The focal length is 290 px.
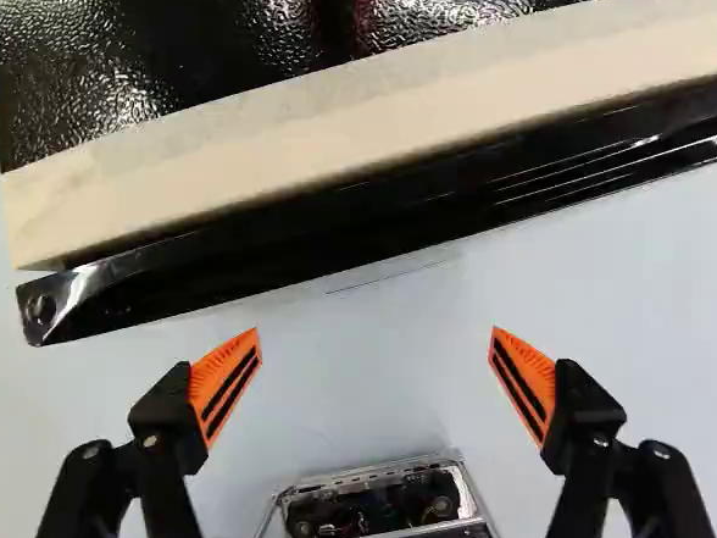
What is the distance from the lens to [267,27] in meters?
0.146

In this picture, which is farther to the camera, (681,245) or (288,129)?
(681,245)

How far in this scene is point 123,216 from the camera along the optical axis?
5.58 inches

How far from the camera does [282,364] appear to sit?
93.9cm

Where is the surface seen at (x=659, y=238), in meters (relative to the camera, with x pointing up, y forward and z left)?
(0.098, 0.878, -0.965)

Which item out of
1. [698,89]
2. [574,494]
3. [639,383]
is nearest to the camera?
[574,494]

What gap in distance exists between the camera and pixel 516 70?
134 mm

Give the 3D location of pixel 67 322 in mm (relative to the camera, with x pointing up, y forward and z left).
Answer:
(-28, 152, 149)

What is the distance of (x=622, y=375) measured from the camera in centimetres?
86.0

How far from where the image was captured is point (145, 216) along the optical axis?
5.55 inches

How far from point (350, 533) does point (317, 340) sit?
1.657 feet

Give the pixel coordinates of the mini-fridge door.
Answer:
(335,232)

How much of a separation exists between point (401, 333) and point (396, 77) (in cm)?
84.3

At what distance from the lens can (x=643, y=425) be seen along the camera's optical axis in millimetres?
845

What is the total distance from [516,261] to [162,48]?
96.8 centimetres

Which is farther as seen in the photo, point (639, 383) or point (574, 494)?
point (639, 383)

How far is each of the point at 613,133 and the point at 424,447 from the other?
3.210ft

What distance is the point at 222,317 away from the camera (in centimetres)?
96.0
